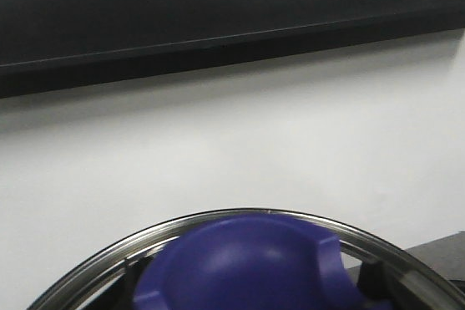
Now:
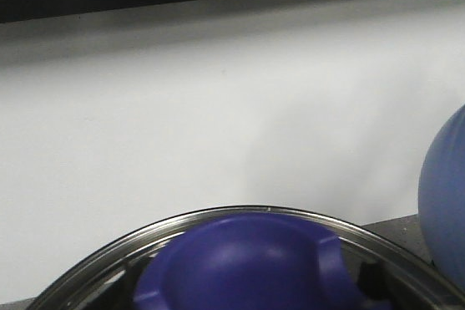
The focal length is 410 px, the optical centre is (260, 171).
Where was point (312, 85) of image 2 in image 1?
[233, 150]
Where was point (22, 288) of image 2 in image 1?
out of view
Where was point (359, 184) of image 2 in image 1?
hidden
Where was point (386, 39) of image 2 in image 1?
[300, 104]
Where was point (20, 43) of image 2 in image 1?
out of view
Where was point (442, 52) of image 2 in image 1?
[354, 113]
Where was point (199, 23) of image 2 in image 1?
[112, 98]
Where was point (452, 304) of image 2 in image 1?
on the gripper
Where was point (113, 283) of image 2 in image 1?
on the gripper
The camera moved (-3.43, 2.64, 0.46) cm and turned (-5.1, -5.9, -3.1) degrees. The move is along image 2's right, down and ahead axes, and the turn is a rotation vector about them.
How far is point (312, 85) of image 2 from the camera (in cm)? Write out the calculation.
Same point in image 1: (233, 150)
Lens distortion: small
Without the rotation = (233, 150) rotated by (5.1, 5.9, 3.1) degrees = (277, 113)
Parallax in x = 277 - 312 = -35 px
Pixels from centre = 277 - 260 = 17 px
Depth = (focal length * move right - pixels from centre * move ahead) / parallax = (410 * (-3.43) - 17 * 0.46) / (-35) = (-1406.3 - 7.82) / (-35) = -1414.12 / (-35) = 40.4 cm
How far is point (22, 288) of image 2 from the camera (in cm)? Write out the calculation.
Same point in image 1: out of view, so can't triangulate
Depth ≈ 46.4 cm
